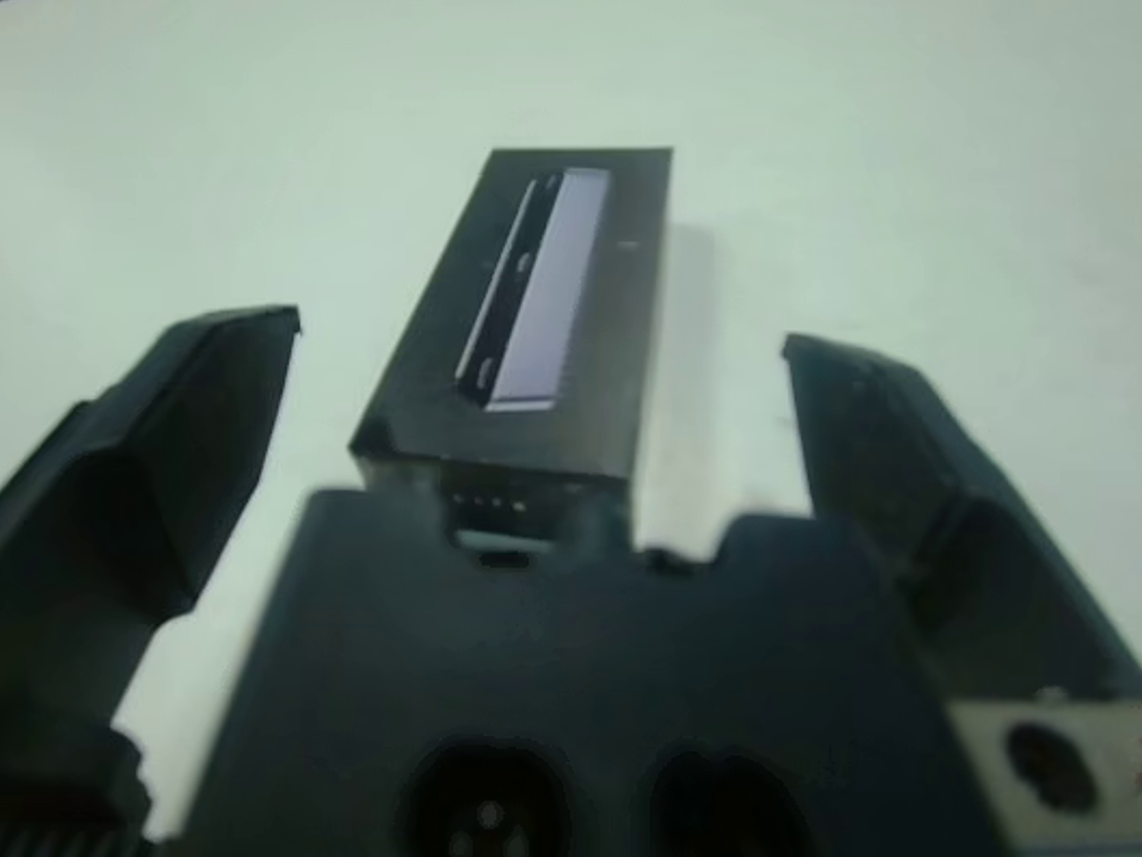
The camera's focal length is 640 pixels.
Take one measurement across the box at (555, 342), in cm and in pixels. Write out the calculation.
Real span ≈ 5.4 cm
Edges: (408, 322), (648, 355)
Span in the image = √((648 - 408)² + (355 - 322)²) = 242 px
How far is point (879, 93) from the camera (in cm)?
24.2
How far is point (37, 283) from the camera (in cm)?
21.9
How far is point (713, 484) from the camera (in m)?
0.138
